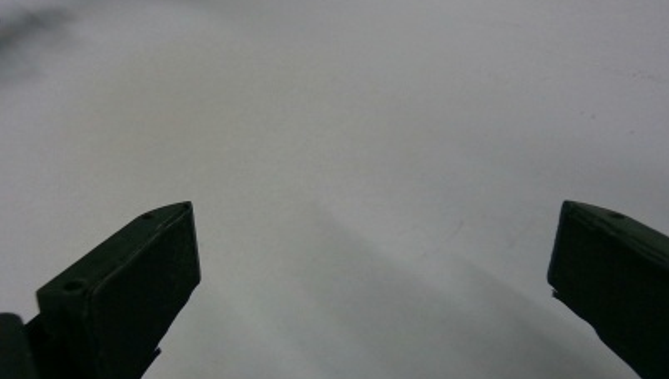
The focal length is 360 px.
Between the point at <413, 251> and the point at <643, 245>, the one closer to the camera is the point at <643, 245>.
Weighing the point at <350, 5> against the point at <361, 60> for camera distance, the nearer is the point at <361, 60>.
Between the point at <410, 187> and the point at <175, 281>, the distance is 4 in.
